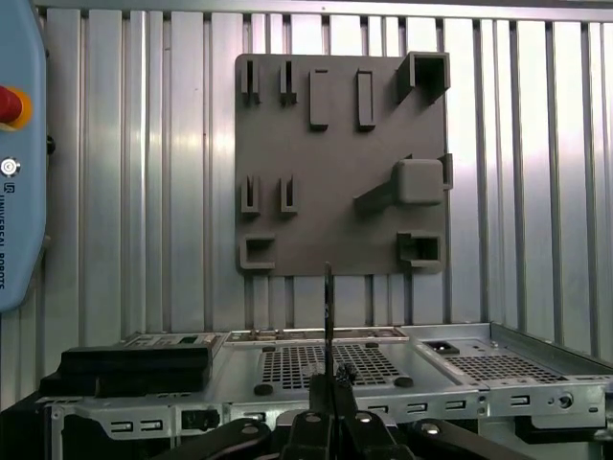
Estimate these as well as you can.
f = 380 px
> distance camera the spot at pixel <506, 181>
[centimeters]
38.4
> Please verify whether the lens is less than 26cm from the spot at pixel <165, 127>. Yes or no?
no
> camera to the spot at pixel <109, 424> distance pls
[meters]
0.192
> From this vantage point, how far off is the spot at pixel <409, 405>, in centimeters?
20.4
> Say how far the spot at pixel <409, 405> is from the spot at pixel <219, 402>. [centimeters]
10.2
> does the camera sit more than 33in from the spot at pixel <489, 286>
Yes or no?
no
